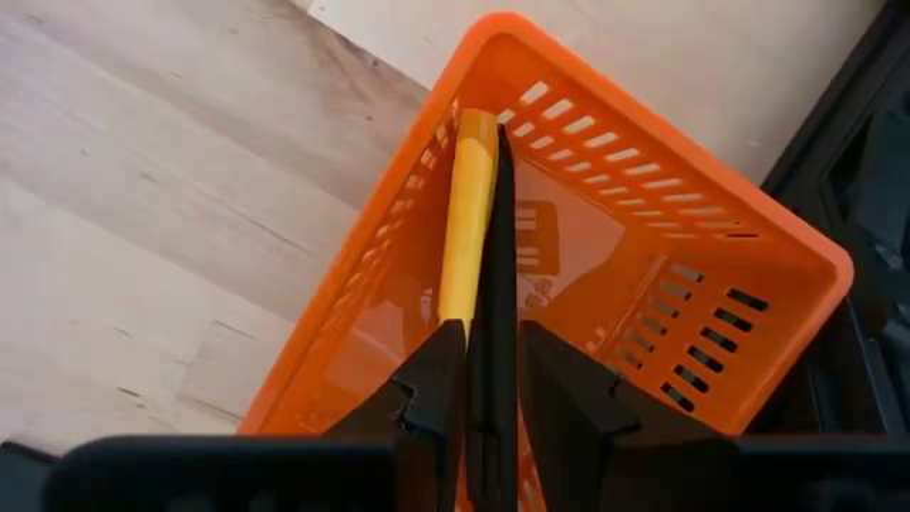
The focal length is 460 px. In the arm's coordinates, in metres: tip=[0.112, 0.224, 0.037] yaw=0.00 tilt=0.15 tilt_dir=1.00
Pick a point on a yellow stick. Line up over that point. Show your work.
Yellow stick: at (467, 214)
Where the gripper would land: (494, 331)
Offset right in the picture ≈ -0.006 m
Offset up in the picture ≈ 0.028 m
Picture right, in the arm's axes = (cos(yaw), sin(yaw)) = (cos(0.00), sin(0.00)) = (1.000, 0.000)
Picture up, in the arm's axes = (-sin(yaw), cos(yaw)) = (0.000, 1.000)
Move = offset right × picture right + offset up × picture up = -0.006 × (1.000, 0.000) + 0.028 × (0.000, 1.000) = (-0.006, 0.028) m
Goal = tip + move = (0.112, 0.224) + (-0.006, 0.028) = (0.106, 0.252) m
Distance to move = √((-0.006)² + 0.028²) = 0.029 m
Already lined up (within 0.02 m)? 0.029 ≥ 0.02, so no
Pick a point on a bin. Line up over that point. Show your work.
Bin: at (668, 214)
Where the gripper would land: (494, 331)
Offset right in the picture ≈ 0.054 m
Offset up in the picture ≈ 0.026 m
Picture right, in the arm's axes = (cos(yaw), sin(yaw)) = (cos(0.00), sin(0.00)) = (1.000, 0.000)
Picture up, in the arm's axes = (-sin(yaw), cos(yaw)) = (0.000, 1.000)
Move = offset right × picture right + offset up × picture up = 0.054 × (1.000, 0.000) + 0.026 × (0.000, 1.000) = (0.054, 0.026) m
Goal = tip + move = (0.112, 0.224) + (0.054, 0.026) = (0.166, 0.250) m
Distance to move = √(0.054² + 0.026²) = 0.060 m
Already lined up (within 0.02 m)? 0.060 ≥ 0.02, so no
